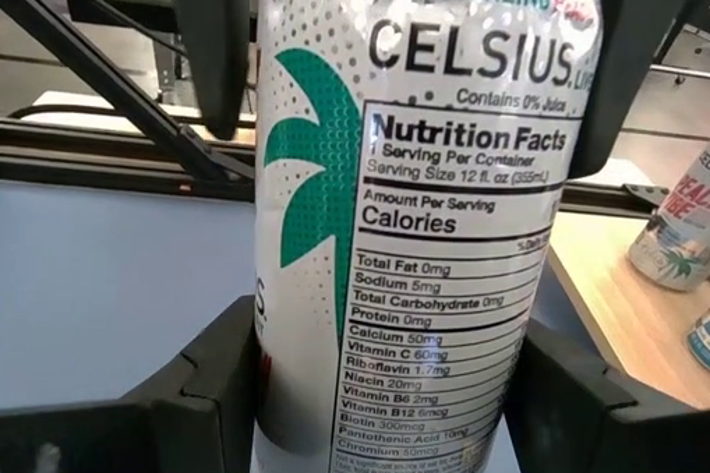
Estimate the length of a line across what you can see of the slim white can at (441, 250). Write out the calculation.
Real span ≈ 4.8 cm
Edge pixels: (257, 248), (544, 252)
Span in pixels = √((544 − 257)² + (252 − 248)²) = 287 px
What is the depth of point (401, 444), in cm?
7.6
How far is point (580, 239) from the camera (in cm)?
39.3
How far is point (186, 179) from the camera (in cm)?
41.7
